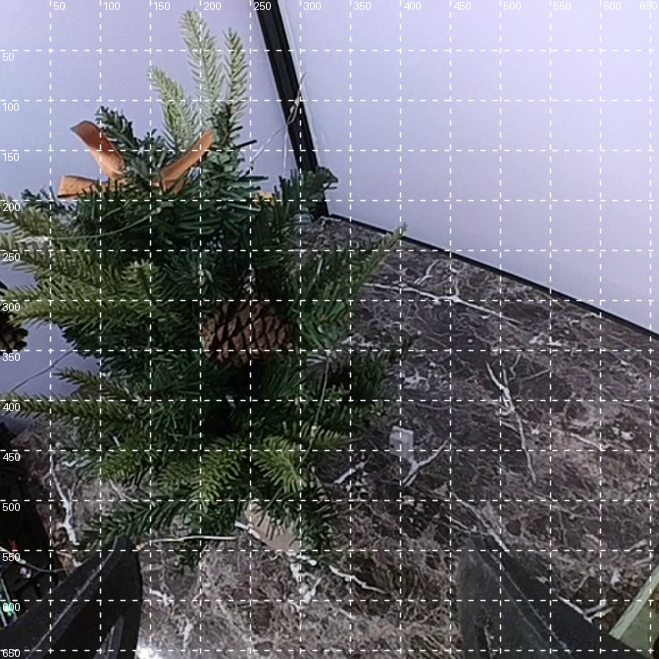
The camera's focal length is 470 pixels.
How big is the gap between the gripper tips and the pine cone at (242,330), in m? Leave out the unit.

0.140

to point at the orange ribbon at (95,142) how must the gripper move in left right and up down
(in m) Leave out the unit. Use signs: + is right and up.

-0.105, +0.082

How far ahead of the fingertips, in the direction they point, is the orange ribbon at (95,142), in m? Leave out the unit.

0.171

